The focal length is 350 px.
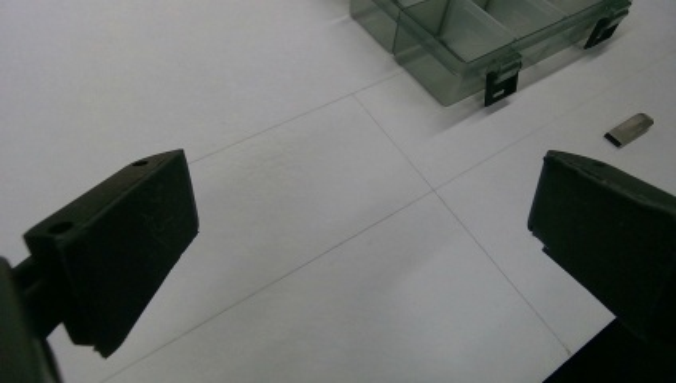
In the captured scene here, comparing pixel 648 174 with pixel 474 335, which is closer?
pixel 474 335

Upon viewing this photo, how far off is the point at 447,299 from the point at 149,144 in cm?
19.9

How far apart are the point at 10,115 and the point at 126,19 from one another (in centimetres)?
11.2

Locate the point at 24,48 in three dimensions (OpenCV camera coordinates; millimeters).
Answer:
(-231, -106, 254)

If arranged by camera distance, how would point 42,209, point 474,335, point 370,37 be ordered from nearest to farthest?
point 474,335, point 42,209, point 370,37

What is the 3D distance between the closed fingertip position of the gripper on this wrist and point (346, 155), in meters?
0.114

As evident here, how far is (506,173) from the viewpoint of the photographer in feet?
0.715

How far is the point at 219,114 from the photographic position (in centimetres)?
23.3

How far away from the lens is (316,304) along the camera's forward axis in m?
0.174

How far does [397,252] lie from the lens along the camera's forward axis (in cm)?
18.9

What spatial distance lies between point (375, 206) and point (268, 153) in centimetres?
7.5

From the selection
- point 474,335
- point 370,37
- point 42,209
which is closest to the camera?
point 474,335

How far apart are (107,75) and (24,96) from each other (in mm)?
52

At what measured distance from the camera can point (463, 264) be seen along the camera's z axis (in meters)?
0.188

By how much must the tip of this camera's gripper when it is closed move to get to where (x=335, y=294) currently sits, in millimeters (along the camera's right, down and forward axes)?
(-6, 57, 69)

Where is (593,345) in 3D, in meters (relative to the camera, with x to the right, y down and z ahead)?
(0.127, 0.076, 0.170)

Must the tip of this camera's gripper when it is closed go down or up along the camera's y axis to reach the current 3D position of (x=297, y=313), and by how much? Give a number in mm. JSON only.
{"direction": "down", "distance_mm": 65}

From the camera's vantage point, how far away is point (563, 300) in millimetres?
180

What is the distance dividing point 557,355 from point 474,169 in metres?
0.108

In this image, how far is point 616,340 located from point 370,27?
256 millimetres

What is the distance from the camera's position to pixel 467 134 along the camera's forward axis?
232 mm

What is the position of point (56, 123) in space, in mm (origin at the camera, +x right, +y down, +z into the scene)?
(-182, -44, 222)

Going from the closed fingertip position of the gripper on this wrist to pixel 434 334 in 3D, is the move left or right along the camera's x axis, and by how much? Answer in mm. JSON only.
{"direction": "right", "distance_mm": 43}

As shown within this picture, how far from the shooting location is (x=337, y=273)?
18.2 cm

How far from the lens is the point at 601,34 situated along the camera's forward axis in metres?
0.269

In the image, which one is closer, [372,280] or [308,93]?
[372,280]

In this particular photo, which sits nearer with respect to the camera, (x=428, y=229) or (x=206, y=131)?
(x=428, y=229)
